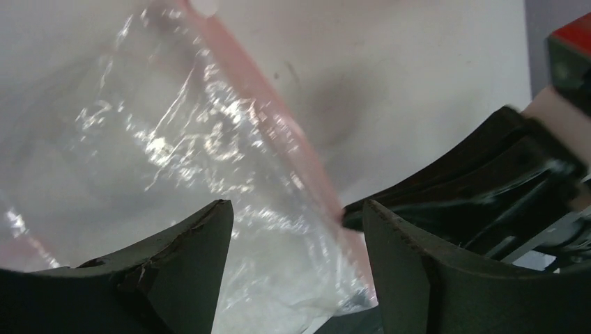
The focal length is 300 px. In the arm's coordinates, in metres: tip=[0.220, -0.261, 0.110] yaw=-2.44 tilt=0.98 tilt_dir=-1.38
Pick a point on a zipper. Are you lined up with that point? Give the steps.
Zipper: pixel (279, 111)
Where the gripper would land if lowered straight down: (221, 188)
Gap right in the image ≈ 0.048 m
Gap up in the image ≈ 0.059 m
Image right, in the arm's axes = (cos(yaw), sin(yaw)) = (cos(-2.44), sin(-2.44)) = (-0.764, -0.645)
Image up, in the arm's axes = (-sin(yaw), cos(yaw)) = (0.645, -0.764)
Move = gap right * image right + gap up * image up = 0.048 * (-0.764, -0.645) + 0.059 * (0.645, -0.764) = (0.001, -0.076) m
Target = tip + move = (0.220, -0.261) + (0.001, -0.076) = (0.221, -0.337) m
Length of the move = sqrt(0.001^2 + (-0.076)^2) = 0.076 m
Lined up (within 0.02 m)? 0.076 >= 0.02, so no
